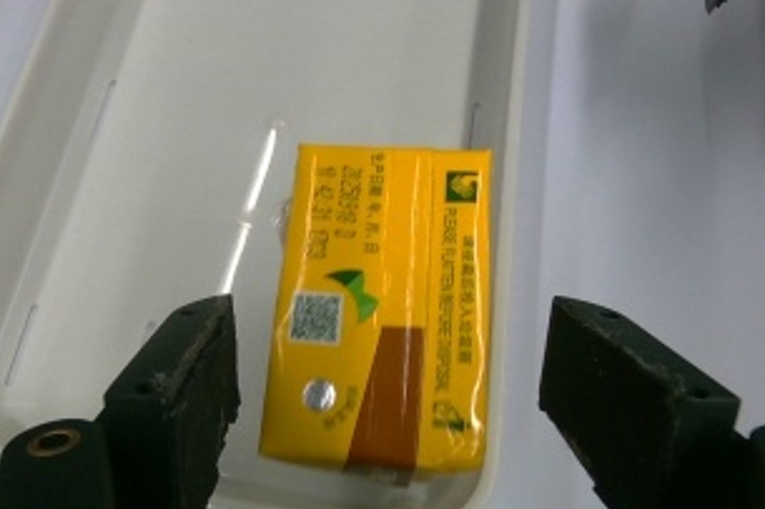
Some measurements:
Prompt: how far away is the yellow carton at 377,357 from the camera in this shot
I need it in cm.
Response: 9.8 cm

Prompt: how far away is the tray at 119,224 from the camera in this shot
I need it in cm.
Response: 24.0 cm

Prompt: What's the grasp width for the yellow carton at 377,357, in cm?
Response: 3.9 cm

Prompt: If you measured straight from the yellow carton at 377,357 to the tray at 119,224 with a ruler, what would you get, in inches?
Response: 7.2 in

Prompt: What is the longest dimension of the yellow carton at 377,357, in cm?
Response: 6.2 cm

